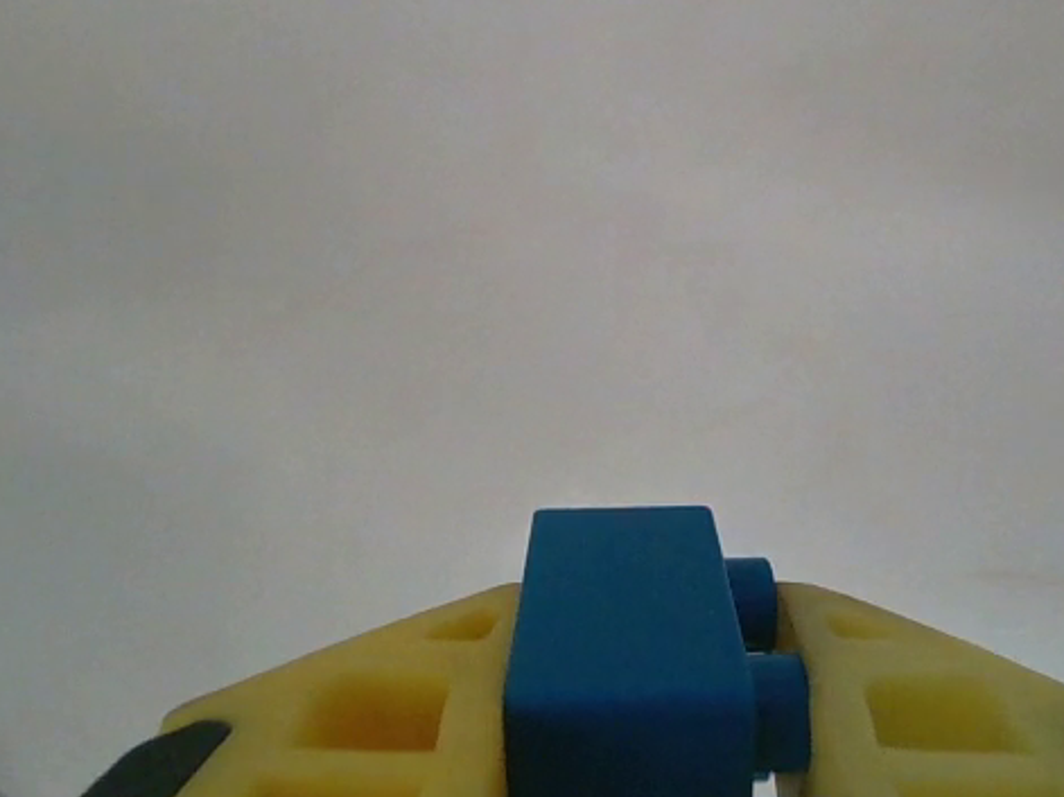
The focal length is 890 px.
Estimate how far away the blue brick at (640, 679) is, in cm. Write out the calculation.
True size ≈ 2.4 cm
Edge pixels: (507, 679), (805, 679)
Size in the image = 805 - 507 = 298 px
Distance = focal length × true size / size in the image = 890 × 2.4 / 298 = 7.2 cm
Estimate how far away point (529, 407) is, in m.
0.229
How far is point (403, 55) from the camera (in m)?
0.237
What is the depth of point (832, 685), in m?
0.070
